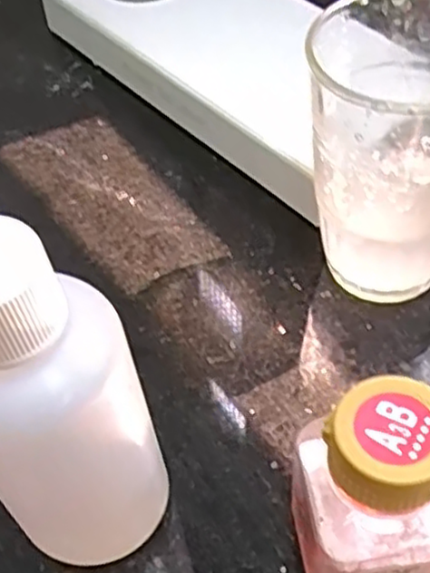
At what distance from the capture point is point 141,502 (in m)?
0.20

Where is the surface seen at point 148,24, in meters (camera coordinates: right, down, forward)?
(-0.035, -0.138, 0.394)

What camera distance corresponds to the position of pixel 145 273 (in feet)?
0.97

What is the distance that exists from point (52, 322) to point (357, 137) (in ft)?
0.38

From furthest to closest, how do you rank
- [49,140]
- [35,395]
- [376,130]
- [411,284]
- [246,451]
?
[49,140] > [411,284] > [246,451] > [376,130] > [35,395]

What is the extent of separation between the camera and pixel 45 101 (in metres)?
0.39

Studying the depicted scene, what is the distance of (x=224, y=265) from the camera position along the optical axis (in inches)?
11.65

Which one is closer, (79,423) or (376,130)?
(79,423)

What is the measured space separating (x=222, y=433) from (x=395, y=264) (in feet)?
0.28

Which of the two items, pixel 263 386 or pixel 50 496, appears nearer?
pixel 50 496

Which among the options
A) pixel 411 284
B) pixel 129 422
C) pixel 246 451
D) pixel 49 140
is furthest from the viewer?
pixel 49 140

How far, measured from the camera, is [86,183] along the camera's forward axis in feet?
1.10

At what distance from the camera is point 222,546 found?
21.6cm

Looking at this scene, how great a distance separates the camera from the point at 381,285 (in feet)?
0.86

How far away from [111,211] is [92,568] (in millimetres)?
161

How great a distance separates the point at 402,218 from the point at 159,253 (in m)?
0.11

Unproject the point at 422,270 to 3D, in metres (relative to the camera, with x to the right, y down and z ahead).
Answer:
(0.076, -0.006, 0.259)

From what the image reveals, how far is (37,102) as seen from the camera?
1.279ft

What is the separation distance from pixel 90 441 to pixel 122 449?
0.039 ft

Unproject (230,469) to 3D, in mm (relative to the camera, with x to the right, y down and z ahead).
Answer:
(5, 61, 234)

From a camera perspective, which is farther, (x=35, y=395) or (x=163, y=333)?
(x=163, y=333)

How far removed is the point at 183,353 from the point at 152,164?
0.11 metres

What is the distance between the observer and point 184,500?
22.5 centimetres
